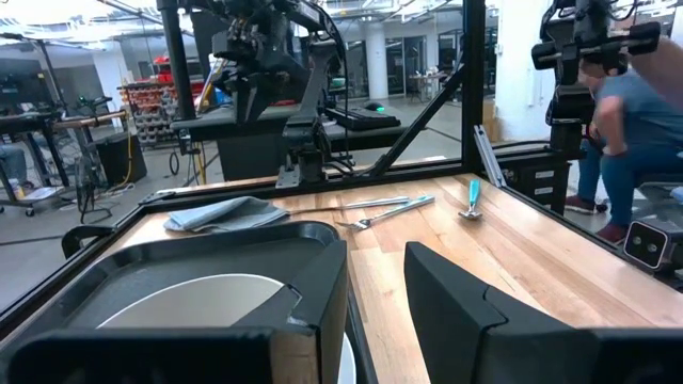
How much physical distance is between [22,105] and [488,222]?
4180 millimetres

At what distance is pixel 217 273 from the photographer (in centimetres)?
47.1

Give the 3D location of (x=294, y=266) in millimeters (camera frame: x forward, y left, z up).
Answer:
(473, 69, -96)

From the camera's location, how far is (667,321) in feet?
1.094

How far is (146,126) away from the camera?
12.899 feet

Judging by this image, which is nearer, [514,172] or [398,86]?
[514,172]

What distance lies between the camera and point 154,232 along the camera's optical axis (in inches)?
24.22

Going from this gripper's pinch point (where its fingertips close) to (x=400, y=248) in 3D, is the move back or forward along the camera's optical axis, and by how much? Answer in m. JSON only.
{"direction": "forward", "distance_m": 0.389}

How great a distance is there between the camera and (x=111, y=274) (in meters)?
0.484

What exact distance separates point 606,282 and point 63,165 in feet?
13.579

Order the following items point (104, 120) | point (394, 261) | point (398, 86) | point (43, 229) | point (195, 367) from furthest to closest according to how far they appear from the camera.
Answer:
point (398, 86)
point (104, 120)
point (43, 229)
point (394, 261)
point (195, 367)

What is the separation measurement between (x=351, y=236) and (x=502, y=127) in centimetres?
372.7

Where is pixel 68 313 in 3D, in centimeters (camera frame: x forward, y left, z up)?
(40.7, 32.9, -14.0)

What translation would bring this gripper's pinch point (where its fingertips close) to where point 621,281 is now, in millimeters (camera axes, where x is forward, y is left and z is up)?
(286, -310, -80)

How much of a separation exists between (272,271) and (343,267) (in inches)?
15.75

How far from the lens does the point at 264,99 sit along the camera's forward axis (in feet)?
2.049

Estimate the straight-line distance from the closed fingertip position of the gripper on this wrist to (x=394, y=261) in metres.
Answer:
0.370

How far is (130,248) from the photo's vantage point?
0.522 metres

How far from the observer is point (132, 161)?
3.428 metres

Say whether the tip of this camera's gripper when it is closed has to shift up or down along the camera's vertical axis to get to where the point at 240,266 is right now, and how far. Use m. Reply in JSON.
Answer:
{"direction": "down", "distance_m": 0.079}

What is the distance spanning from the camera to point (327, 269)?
8.4 centimetres

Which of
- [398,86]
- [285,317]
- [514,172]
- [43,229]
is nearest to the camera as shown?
[285,317]

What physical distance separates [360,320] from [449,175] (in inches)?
19.19

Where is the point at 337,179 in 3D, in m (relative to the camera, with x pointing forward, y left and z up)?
(0.753, 0.015, 0.035)

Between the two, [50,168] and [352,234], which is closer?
[352,234]

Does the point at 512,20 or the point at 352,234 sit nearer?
the point at 352,234

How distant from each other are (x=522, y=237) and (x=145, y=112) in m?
4.329
